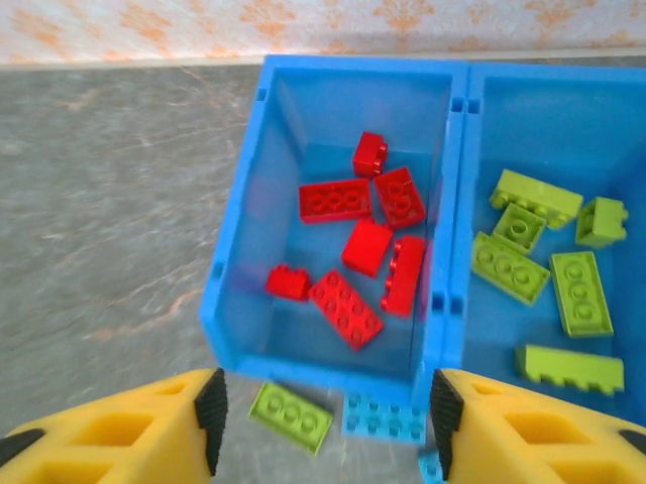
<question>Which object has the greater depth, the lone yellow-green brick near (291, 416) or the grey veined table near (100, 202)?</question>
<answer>the grey veined table</answer>
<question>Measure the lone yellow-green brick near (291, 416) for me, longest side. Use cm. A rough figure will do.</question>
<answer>6 cm</answer>
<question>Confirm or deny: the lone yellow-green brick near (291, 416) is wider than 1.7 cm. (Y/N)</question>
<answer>Y</answer>
